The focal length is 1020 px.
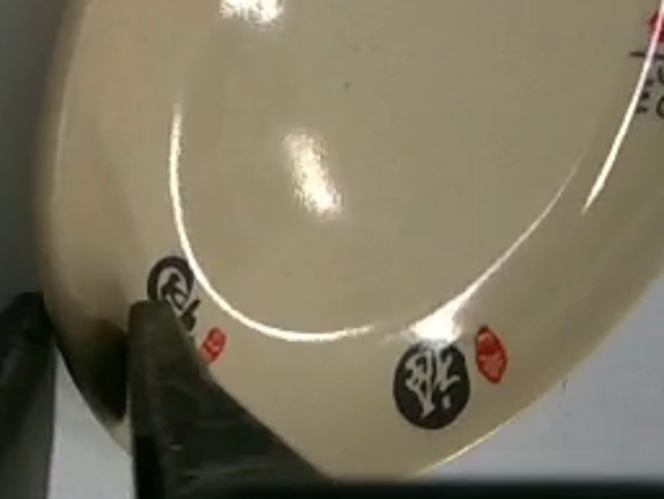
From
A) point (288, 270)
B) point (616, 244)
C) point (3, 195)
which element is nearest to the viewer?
point (3, 195)

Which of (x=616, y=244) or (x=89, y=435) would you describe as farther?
(x=616, y=244)

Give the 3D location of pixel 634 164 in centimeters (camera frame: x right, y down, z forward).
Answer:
(5.5, -1.6, 20.3)

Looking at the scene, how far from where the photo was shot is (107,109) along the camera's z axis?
0.414 feet

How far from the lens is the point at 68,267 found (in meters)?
0.13

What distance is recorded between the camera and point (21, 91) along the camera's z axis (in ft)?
0.41

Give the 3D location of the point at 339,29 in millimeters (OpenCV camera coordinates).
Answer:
(1, -32, 149)

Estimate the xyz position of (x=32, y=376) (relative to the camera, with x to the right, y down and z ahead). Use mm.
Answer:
(-35, 15, 114)

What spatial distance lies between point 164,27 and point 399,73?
4.5cm

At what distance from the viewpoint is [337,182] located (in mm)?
162

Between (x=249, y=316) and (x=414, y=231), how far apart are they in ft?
0.11

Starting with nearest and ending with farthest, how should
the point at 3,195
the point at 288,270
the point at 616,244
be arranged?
the point at 3,195 → the point at 288,270 → the point at 616,244

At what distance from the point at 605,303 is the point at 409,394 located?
45mm

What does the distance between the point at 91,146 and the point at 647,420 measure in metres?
0.21

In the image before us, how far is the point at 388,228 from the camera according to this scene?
0.17 meters

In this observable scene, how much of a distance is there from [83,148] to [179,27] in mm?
20

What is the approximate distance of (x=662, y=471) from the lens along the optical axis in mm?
326

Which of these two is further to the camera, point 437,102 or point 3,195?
point 437,102

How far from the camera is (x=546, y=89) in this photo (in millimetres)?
184

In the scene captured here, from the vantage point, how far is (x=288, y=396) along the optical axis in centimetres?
17.4

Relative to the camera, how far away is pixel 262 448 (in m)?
0.09
